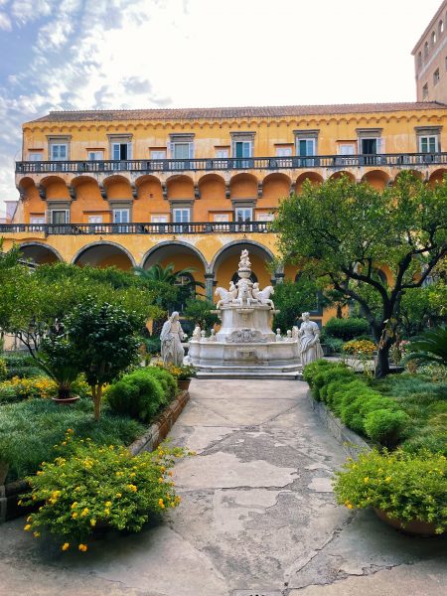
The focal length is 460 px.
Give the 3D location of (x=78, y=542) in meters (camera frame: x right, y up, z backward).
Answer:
(-1.11, -1.89, -3.54)

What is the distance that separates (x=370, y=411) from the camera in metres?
5.79

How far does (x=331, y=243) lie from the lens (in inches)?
414

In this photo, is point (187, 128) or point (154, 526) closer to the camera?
point (154, 526)

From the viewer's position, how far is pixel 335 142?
1264 inches

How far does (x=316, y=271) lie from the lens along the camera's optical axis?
11.3m

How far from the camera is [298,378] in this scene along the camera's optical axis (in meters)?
13.4

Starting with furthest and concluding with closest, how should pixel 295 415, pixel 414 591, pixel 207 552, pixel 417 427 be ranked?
pixel 295 415 → pixel 417 427 → pixel 207 552 → pixel 414 591

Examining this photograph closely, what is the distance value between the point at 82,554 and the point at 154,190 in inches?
1212

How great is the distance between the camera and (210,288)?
27.7 metres

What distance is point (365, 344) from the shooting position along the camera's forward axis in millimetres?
15797

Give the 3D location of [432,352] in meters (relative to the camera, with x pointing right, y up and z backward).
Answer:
(3.66, -0.95, -8.05)

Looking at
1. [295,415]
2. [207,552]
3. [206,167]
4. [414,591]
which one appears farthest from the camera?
[206,167]

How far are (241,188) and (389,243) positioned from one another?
22984 millimetres

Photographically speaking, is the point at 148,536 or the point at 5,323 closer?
the point at 148,536

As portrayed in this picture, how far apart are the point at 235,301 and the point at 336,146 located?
20.7m

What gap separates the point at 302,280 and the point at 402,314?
6.86 metres

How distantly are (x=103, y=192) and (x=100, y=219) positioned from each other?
187 centimetres

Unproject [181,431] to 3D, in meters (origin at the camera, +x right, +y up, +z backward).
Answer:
(-0.67, -2.12, -7.31)

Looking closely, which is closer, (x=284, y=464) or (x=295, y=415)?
(x=284, y=464)

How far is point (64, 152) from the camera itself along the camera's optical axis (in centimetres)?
3328

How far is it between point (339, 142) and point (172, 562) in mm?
32522

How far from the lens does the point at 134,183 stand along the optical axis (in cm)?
3144
